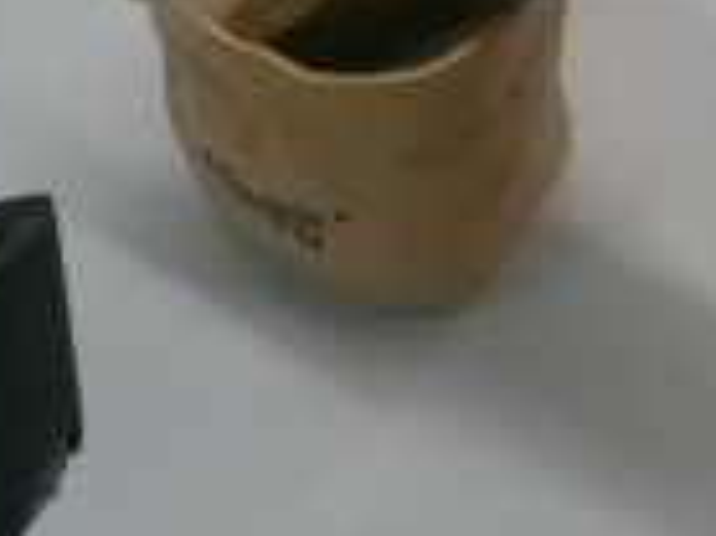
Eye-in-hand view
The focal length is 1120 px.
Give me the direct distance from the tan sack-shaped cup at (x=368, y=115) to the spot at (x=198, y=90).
I'd say 4 cm.
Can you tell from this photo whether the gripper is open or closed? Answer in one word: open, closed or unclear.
unclear
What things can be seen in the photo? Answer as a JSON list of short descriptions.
["tan sack-shaped container with dark markings", "dark angular object at the left edge", "plain pale grey-white surface"]
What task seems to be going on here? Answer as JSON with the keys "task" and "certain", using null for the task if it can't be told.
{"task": null, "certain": false}
